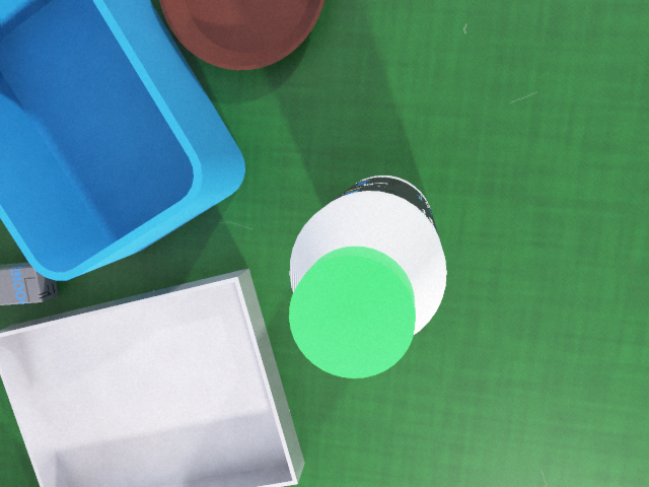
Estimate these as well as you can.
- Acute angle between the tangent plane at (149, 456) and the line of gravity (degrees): 90°
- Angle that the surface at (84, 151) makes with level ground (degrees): 0°
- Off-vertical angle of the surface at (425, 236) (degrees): 21°
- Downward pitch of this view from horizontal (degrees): 77°
